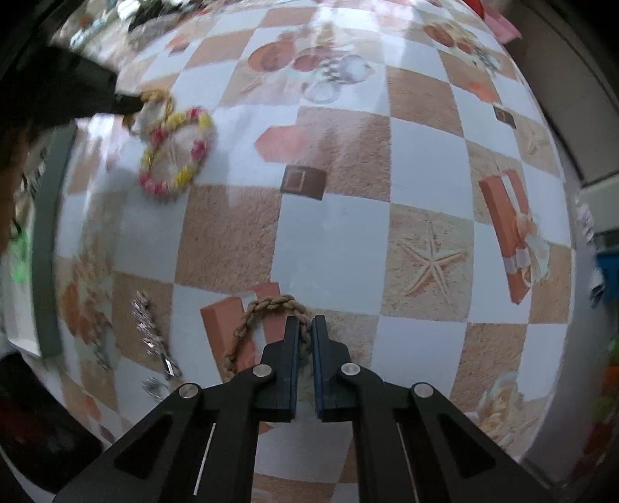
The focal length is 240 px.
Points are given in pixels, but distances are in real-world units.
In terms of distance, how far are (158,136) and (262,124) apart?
8.8 centimetres

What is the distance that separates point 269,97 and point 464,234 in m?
0.17

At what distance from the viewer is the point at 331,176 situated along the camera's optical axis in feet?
0.45

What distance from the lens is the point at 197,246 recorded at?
0.458 feet

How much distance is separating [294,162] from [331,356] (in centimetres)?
11.4

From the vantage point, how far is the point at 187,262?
13.9cm

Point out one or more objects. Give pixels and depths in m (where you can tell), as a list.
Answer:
- crystal hair clip [149, 329]: 0.130 m
- tan braided rope bracelet [263, 309]

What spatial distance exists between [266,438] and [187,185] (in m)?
0.18

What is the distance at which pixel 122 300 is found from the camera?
142 millimetres

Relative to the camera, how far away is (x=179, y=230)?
0.464 ft

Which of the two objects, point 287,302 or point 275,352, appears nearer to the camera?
point 275,352

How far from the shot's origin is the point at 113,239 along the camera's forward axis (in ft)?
0.48

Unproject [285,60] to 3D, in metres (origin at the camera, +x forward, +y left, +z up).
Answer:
(0.148, 0.015, 0.174)

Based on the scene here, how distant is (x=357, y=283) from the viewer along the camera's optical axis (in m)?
0.13

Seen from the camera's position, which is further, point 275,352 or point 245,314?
point 245,314

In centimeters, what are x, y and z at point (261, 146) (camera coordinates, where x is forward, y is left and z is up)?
(14.2, 2.7, 7.8)

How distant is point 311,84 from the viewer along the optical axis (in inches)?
5.65
